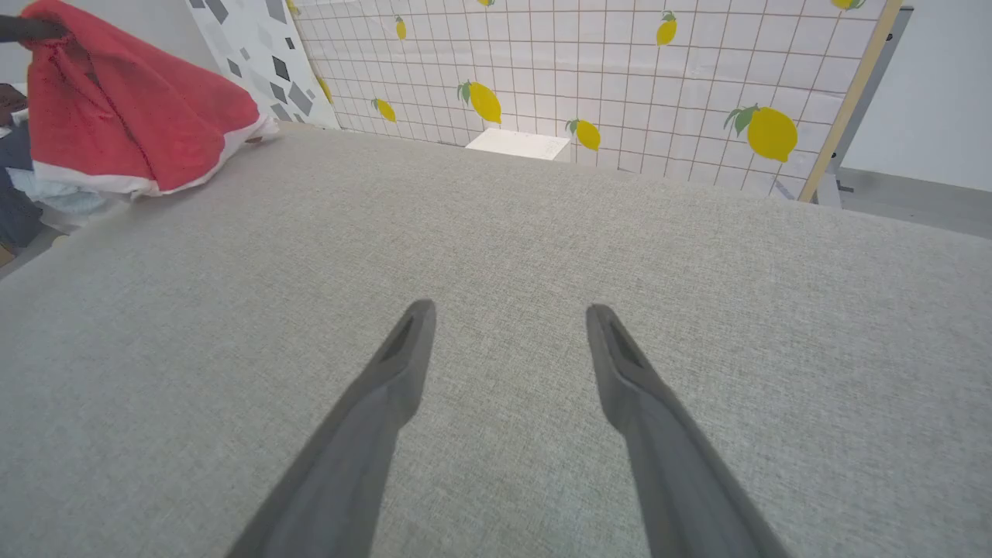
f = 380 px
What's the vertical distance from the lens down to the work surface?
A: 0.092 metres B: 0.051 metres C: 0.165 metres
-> C
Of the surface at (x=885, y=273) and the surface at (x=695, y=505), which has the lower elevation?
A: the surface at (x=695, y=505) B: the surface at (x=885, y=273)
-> B
